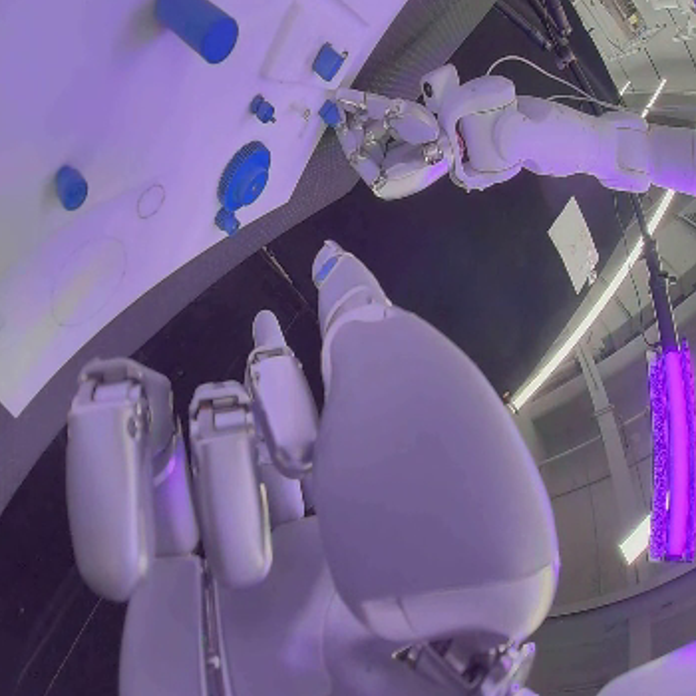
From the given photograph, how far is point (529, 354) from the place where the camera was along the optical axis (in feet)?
3.700

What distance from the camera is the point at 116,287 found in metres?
0.171

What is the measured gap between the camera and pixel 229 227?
25.5 centimetres

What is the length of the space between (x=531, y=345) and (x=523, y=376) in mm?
130

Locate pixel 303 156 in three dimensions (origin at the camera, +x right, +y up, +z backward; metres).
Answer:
(-0.062, 0.212, -0.334)

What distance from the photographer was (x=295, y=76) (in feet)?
0.599

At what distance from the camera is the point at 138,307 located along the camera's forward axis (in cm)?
21.8

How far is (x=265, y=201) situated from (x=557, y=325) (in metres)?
1.351

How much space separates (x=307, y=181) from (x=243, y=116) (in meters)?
0.247

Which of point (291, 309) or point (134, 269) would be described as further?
point (291, 309)

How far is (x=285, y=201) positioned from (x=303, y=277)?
0.713 metres

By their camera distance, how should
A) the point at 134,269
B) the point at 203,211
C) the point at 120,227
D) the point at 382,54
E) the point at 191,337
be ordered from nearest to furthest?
the point at 120,227 → the point at 134,269 → the point at 203,211 → the point at 382,54 → the point at 191,337

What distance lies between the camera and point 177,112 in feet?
0.409

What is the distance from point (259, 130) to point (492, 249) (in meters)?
1.065

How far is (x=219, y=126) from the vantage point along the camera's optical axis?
16.6 centimetres

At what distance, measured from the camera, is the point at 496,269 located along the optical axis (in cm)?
103.0

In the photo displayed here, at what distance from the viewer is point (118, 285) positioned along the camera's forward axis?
0.567 feet

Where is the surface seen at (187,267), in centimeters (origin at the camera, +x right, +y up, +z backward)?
(-18.0, 7.3, -26.7)

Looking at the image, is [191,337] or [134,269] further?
[191,337]

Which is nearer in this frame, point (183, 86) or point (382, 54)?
point (183, 86)

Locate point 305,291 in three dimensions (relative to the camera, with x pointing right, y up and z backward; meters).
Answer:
(-0.180, 0.192, -1.121)

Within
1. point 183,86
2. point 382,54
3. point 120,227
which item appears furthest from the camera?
point 382,54

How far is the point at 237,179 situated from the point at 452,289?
1019mm
